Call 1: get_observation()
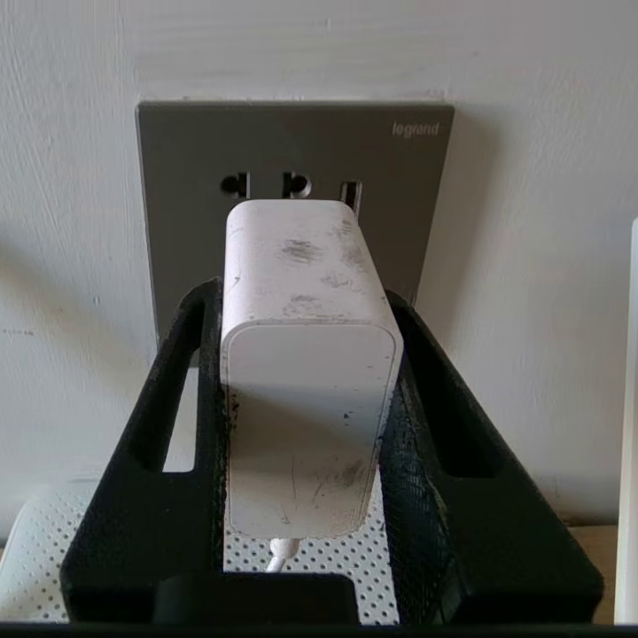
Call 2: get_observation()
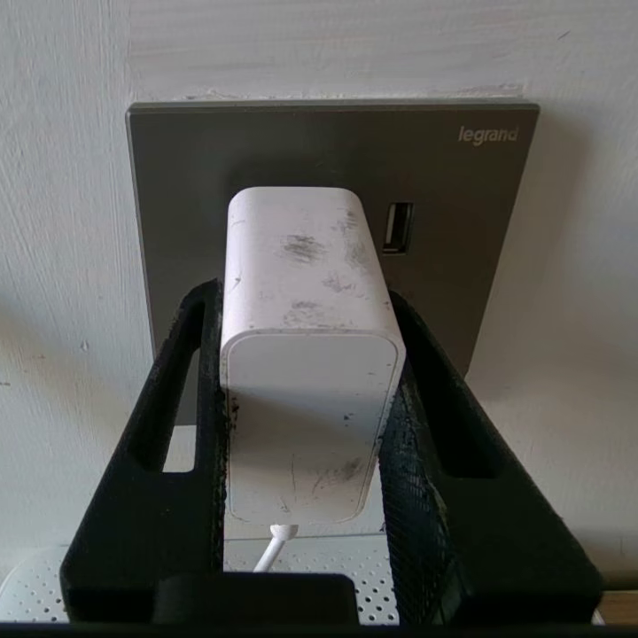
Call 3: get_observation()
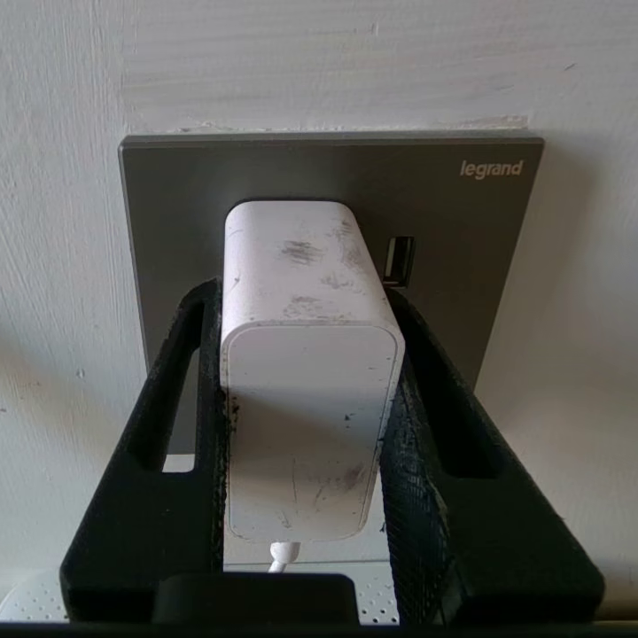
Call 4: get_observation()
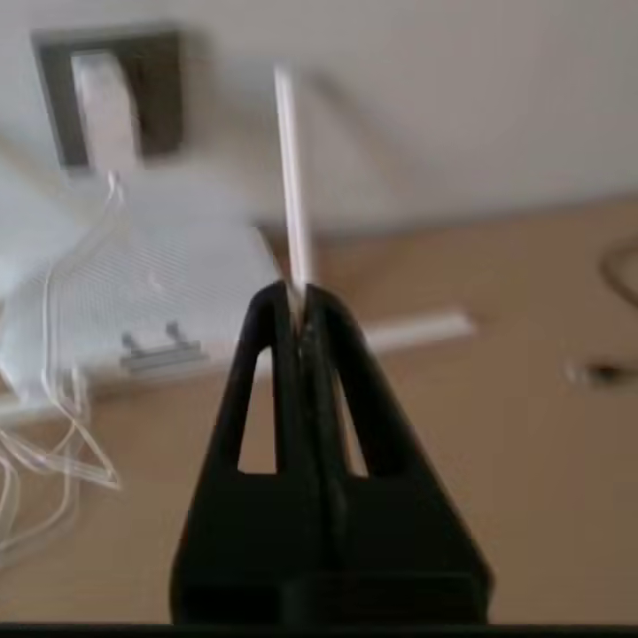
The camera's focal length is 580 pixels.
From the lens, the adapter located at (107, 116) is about 358 mm away.
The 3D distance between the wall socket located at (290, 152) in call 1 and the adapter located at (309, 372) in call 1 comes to 87 mm.
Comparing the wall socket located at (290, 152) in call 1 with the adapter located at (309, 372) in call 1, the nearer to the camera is the adapter.
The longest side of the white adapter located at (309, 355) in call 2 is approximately 70 mm.
